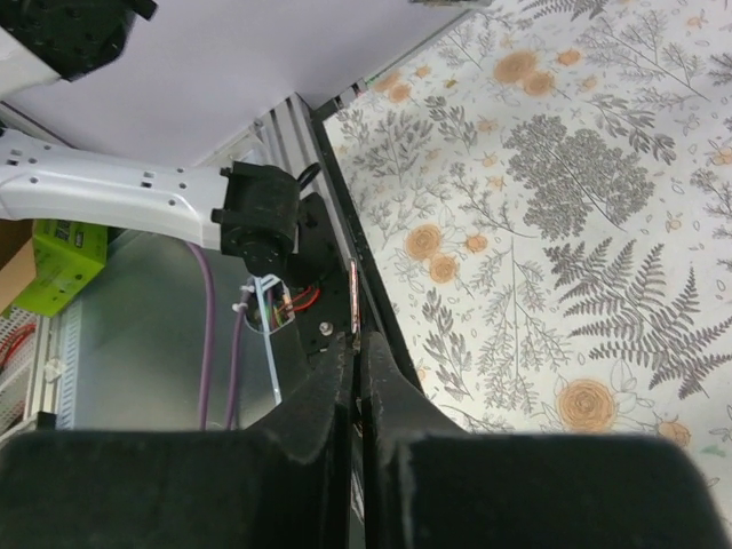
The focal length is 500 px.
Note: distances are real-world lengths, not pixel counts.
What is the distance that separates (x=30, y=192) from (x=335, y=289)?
0.283 meters

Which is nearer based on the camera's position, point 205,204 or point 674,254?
point 674,254

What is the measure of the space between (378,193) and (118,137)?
0.419 m

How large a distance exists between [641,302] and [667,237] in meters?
0.058

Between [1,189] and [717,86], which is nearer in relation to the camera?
[1,189]

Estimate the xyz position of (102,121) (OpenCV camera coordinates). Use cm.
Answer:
(-37.1, -21.5, 68.9)

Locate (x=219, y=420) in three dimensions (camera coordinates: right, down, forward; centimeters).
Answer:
(-16.1, 16.0, 53.6)

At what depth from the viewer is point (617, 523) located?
0.030 m

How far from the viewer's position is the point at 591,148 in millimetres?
451

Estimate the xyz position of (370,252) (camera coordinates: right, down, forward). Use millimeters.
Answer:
(4, -24, 533)

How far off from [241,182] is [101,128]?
383 mm

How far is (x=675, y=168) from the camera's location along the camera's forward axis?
40.5 cm

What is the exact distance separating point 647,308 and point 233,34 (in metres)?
0.581

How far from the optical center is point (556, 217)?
0.440 m

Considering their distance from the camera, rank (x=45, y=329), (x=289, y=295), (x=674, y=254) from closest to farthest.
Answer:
(x=674, y=254) < (x=289, y=295) < (x=45, y=329)

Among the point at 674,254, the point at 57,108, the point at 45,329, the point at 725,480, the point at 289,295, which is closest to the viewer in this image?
the point at 725,480

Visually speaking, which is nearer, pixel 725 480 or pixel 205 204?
pixel 725 480

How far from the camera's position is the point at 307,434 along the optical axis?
0.073 meters

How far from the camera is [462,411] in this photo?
1.344ft

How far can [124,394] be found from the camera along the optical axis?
641mm

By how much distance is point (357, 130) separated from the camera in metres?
0.624

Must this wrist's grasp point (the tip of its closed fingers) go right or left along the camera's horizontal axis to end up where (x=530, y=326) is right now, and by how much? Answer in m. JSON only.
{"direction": "right", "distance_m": 0.138}

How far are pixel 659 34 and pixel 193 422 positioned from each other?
621 millimetres

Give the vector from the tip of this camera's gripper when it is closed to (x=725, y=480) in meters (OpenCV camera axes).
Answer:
(0.229, 0.110, 0.159)

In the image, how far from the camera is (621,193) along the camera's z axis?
0.419 meters

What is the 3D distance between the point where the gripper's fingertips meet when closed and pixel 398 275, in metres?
0.353

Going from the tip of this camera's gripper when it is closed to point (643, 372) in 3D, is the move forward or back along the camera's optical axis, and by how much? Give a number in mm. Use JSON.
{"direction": "forward", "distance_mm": 207}
